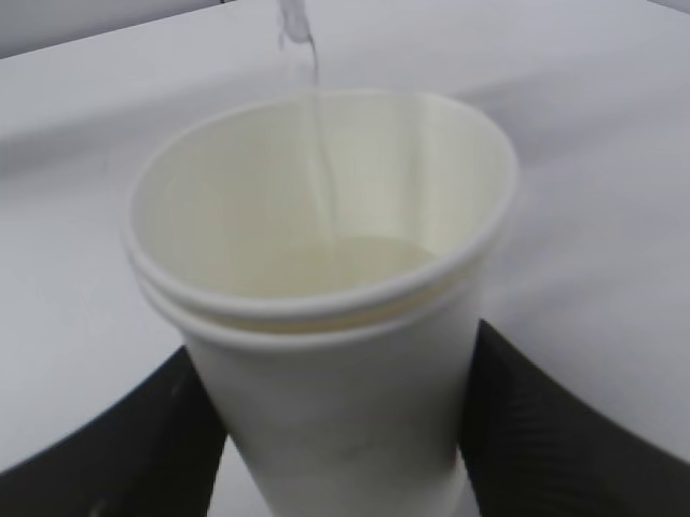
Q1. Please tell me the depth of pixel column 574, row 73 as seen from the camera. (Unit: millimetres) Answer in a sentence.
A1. The camera sees pixel column 574, row 73 at a depth of 356 millimeters.

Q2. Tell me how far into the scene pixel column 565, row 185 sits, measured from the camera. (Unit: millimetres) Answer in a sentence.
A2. From the lens, pixel column 565, row 185 is about 263 millimeters away.

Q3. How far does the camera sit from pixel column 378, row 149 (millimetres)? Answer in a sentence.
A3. The distance from the camera to pixel column 378, row 149 is 134 millimeters.

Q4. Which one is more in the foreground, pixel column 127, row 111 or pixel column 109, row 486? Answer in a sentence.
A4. Between pixel column 127, row 111 and pixel column 109, row 486, the one closer to the camera is pixel column 109, row 486.

